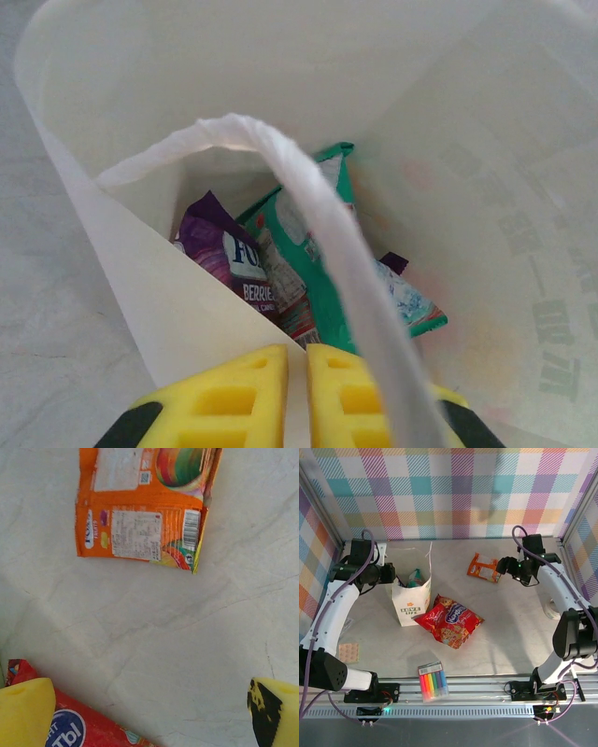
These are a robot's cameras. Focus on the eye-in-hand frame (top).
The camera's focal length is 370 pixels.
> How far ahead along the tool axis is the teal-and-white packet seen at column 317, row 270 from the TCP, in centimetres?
13.4 cm
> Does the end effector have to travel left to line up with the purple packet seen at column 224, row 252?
yes
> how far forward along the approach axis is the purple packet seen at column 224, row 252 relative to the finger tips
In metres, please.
0.123 m
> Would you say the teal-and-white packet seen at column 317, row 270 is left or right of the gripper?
right
